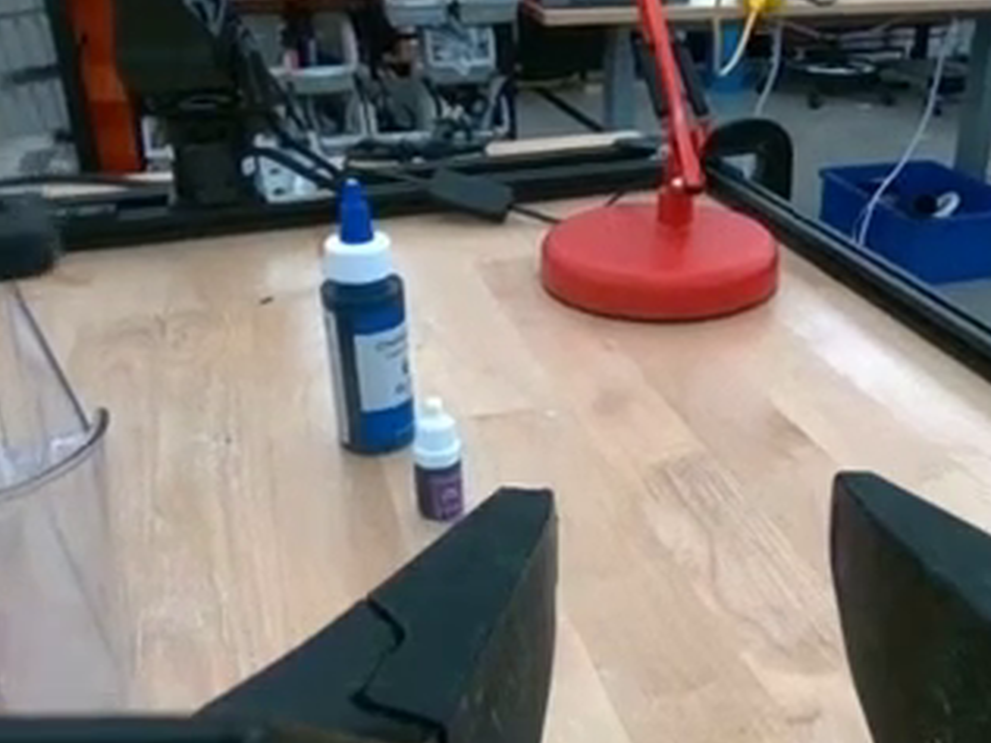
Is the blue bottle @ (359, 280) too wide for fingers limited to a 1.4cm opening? Yes
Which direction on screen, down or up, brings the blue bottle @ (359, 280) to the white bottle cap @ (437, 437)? Down
